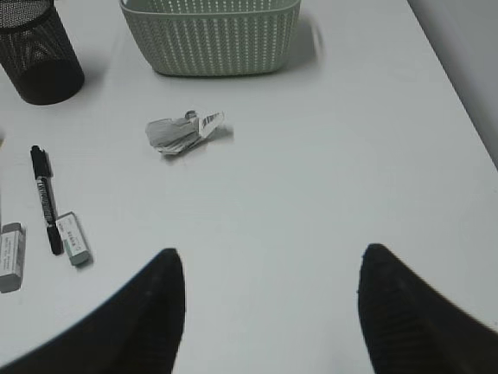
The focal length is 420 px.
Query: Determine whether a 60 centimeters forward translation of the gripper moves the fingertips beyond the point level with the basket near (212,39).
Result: Yep
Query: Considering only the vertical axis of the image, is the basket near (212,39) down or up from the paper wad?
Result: Up
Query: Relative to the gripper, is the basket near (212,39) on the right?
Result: Nope
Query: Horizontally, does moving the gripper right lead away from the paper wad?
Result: Yep
